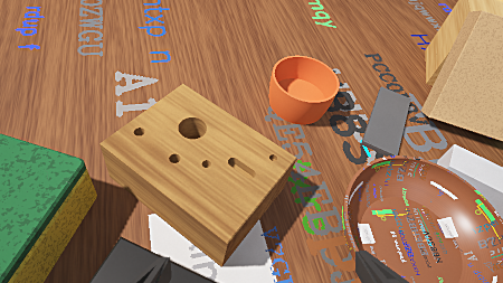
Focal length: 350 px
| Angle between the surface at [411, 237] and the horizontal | 0 deg |
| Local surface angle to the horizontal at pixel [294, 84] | 1 deg |
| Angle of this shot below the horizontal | 51 deg |
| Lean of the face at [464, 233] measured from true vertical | 54 deg |
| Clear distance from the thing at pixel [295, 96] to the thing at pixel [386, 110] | 3 cm |
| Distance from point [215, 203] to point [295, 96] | 11 cm |
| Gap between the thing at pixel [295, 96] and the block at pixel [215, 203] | 4 cm |
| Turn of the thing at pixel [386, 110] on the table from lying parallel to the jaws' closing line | 64 deg |
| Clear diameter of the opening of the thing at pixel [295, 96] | 4 cm |
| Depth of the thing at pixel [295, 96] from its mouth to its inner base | 2 cm |
